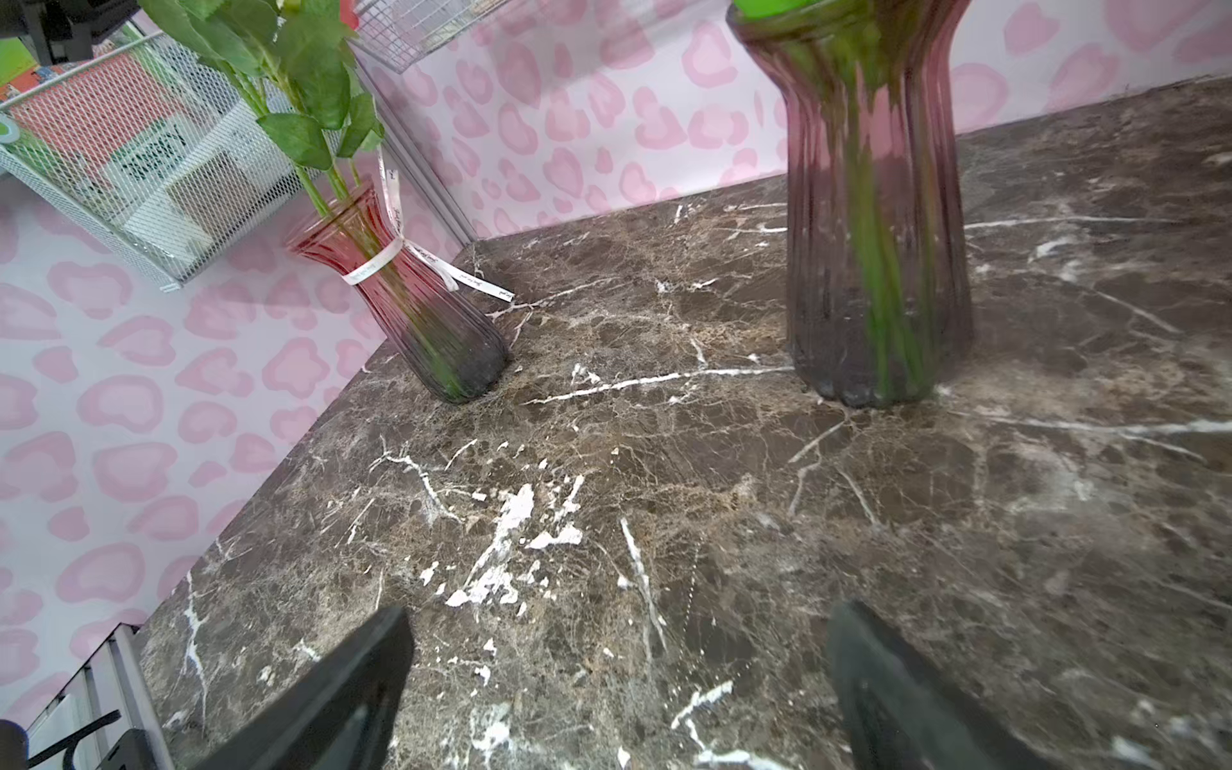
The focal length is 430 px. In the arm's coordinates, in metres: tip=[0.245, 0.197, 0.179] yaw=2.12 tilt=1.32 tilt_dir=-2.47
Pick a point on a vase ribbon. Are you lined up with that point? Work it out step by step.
Vase ribbon: pixel (455, 276)
Spot straight below the gripper: (773, 766)
Gap right in the image ≈ -0.206 m
Gap up in the image ≈ 0.368 m
Image right, in the arm's axes = (cos(yaw), sin(yaw)) = (cos(2.12), sin(2.12)) = (-0.522, 0.853)
Image up, in the arm's axes = (-sin(yaw), cos(yaw)) = (-0.853, -0.522)
Move = gap right · image right + gap up · image up = -0.206 · (-0.522, 0.853) + 0.368 · (-0.853, -0.522) = (-0.206, -0.368) m
Target = tip + move = (0.245, 0.197) + (-0.206, -0.368) = (0.039, -0.171) m
Length of the move = √((-0.206)² + (-0.368)²) = 0.422 m
Lined up (within 0.02 m)? 0.422 ≥ 0.02, so no
